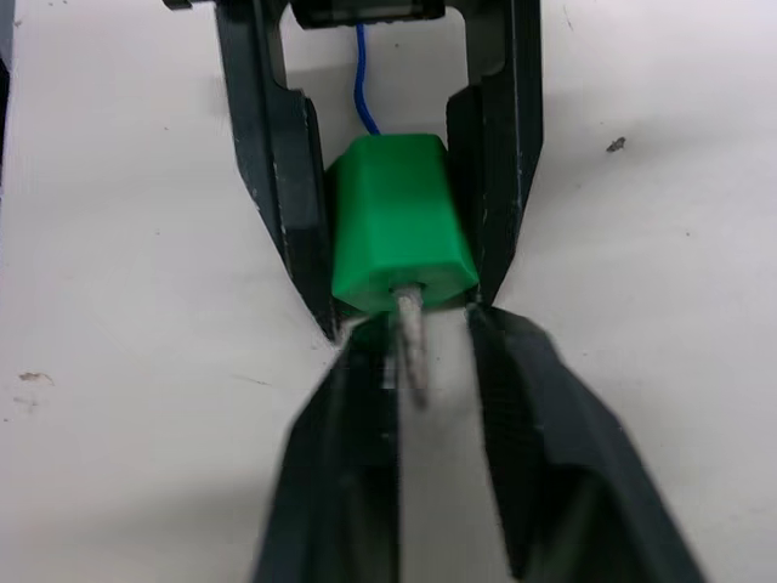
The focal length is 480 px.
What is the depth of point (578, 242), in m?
0.119
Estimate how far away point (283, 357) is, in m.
0.106
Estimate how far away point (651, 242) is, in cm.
12.0
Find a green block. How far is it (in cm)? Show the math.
Location: (398, 226)
Endpoints: (385, 135), (405, 286)
Size in pixels = sqrt((405 - 385)^2 + (286 - 135)^2) = 152 px
Actual size ≈ 3.1 cm
Depth = focal length * actual size / size in pixels = 480 * 3.1 / 152 = 9.8 cm
